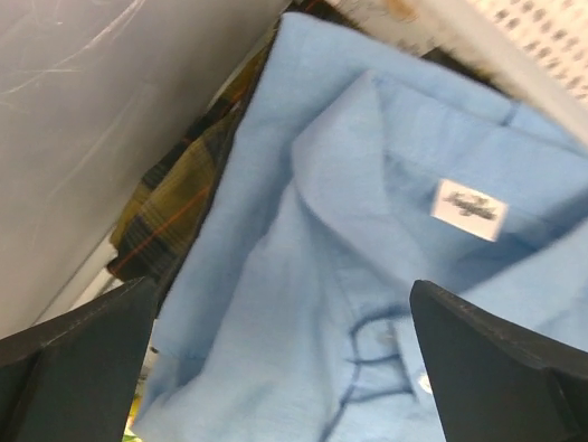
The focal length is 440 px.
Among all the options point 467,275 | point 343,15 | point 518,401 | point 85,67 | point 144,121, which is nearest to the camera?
point 518,401

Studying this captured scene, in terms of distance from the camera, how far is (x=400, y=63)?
21.8 cm

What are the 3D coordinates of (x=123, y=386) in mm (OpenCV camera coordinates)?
(-48, 47, 121)

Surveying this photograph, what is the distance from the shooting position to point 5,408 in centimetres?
7.0

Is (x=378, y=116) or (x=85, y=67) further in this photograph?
(x=378, y=116)

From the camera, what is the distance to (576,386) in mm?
66

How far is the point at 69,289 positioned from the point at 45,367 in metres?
0.279

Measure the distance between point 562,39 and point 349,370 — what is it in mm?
259

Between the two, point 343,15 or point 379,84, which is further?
point 343,15

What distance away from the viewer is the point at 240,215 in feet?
0.719

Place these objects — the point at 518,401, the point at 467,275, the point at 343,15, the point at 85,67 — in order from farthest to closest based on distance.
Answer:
the point at 343,15
the point at 467,275
the point at 85,67
the point at 518,401

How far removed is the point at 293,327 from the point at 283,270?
0.089 ft

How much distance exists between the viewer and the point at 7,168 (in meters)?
0.172

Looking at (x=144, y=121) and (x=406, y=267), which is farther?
(x=144, y=121)

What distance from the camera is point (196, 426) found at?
0.652 feet

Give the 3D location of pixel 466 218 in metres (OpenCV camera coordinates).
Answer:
(0.084, -0.001, 0.216)

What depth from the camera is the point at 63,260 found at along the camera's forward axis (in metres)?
0.290

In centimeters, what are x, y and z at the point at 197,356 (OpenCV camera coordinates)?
(-4.8, 6.7, 21.4)

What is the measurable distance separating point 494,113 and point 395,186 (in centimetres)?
5.8

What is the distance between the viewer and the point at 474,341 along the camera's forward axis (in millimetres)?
101

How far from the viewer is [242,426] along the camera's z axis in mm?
198

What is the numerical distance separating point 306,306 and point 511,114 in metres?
0.133

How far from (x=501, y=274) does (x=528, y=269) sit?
0.013 m
